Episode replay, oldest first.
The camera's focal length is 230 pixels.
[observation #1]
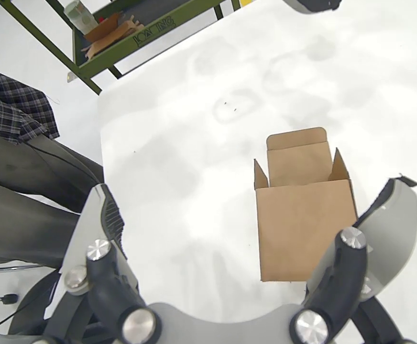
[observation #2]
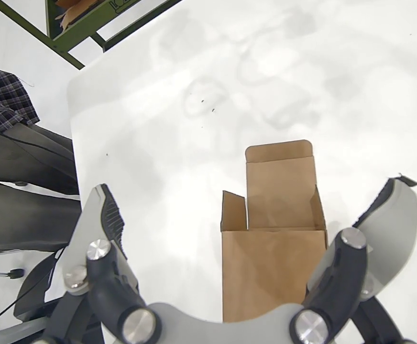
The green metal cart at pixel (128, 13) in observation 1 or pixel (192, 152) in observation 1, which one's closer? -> pixel (192, 152) in observation 1
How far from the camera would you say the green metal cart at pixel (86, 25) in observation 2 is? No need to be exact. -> 71 cm
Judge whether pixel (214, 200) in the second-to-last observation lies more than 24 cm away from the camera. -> yes
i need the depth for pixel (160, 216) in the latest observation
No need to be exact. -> 32 cm
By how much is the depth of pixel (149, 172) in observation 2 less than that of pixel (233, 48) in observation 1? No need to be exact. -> 7 cm
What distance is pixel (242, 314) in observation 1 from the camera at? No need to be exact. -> 26 cm
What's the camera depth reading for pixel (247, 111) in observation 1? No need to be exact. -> 35 cm
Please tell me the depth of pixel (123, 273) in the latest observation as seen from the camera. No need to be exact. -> 8 cm
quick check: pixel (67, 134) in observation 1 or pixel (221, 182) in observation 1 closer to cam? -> pixel (221, 182) in observation 1
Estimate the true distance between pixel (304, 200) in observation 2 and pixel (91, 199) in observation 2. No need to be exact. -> 21 cm
